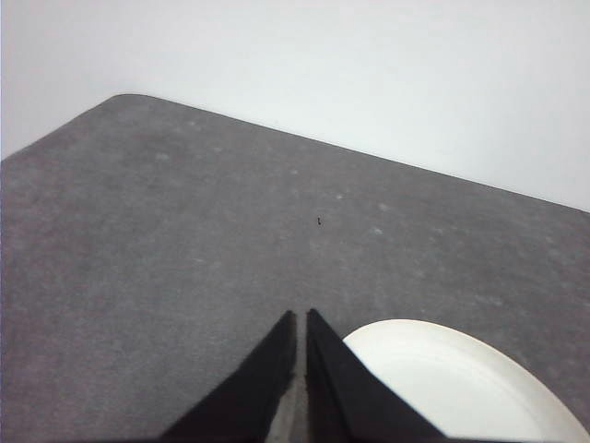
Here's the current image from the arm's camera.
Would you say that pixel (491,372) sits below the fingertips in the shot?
yes
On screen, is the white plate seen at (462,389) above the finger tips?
no
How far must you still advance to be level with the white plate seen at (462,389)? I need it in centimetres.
16.3
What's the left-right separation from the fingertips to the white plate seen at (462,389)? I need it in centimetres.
right: 12.7
